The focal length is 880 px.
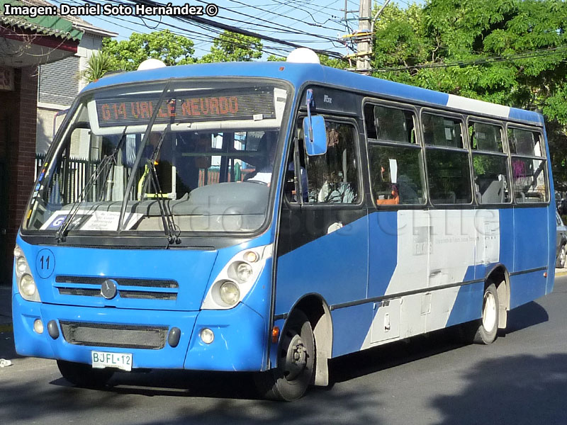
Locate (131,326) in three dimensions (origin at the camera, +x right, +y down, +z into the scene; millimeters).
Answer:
(-1142, 854, 6609)

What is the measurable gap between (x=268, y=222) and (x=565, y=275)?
16.6 meters

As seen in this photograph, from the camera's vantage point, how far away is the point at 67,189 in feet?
24.2

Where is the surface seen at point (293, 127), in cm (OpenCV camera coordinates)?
(8, -67, 701)

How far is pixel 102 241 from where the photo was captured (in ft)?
22.3

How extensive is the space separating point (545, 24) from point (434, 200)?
14.1m

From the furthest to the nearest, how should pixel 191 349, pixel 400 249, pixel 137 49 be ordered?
pixel 137 49 > pixel 400 249 > pixel 191 349

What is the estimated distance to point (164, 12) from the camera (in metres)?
16.0

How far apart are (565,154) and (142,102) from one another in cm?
2962

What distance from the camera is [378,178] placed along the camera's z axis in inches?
329

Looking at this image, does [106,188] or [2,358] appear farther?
[2,358]

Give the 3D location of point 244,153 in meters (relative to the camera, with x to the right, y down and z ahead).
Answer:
(-0.31, -0.47, 6.99)

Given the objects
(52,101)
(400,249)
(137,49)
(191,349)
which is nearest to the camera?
(191,349)

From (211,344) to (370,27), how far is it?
16.3m

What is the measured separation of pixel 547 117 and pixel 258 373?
2047 centimetres

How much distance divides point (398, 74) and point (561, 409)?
650 inches

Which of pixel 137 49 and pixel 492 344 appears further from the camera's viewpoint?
pixel 137 49

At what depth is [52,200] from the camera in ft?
24.1

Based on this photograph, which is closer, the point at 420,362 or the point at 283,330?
the point at 283,330

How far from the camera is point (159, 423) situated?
6371mm

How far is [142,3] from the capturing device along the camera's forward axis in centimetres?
1464

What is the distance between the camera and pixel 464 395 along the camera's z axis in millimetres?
7633

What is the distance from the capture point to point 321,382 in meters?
7.49
